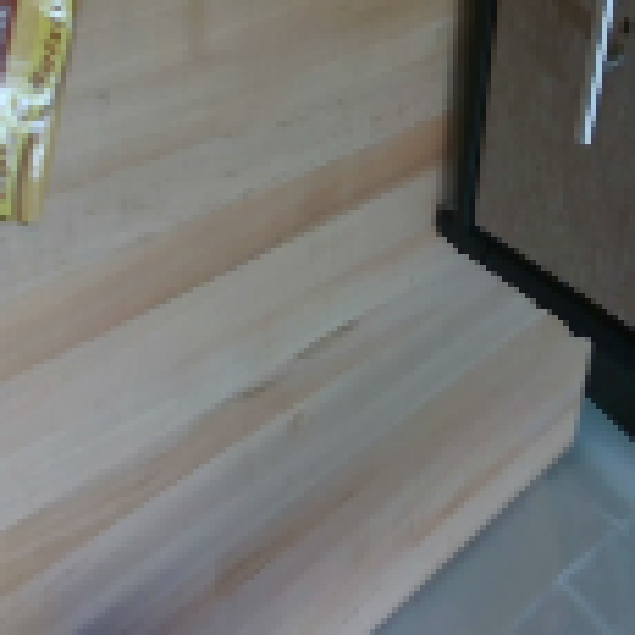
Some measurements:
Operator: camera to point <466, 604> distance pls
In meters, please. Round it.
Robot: Approximately 0.77 metres.
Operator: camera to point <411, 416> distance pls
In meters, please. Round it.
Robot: Approximately 0.65 metres.
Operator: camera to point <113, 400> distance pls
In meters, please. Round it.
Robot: Approximately 0.43 metres.
